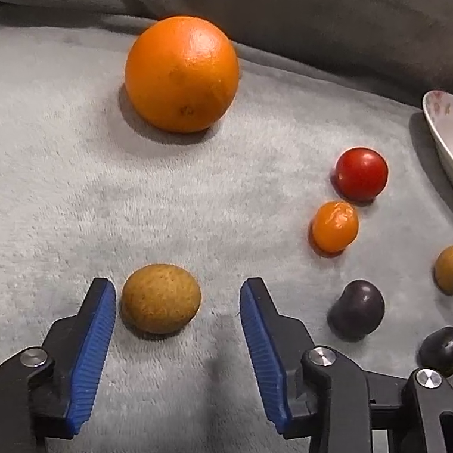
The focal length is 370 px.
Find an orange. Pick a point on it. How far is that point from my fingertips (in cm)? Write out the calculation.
Where the fingertips would meet: at (177, 288), depth ≈ 13.1 cm
Orange: at (180, 64), depth ≈ 17.1 cm
Ahead = object depth - fingertip depth = 17.1 - 13.1 = 4.0 cm
Right of the fingertips ≈ 0.1 cm
Down from the fingertips ≈ -9.7 cm
Total distance = √(ahead² + right² + down²) = √(4.0² + 0.1² + (-9.7)²) = 10.5 cm
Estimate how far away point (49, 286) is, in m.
0.13
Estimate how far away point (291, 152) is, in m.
0.21
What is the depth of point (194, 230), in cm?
16.5
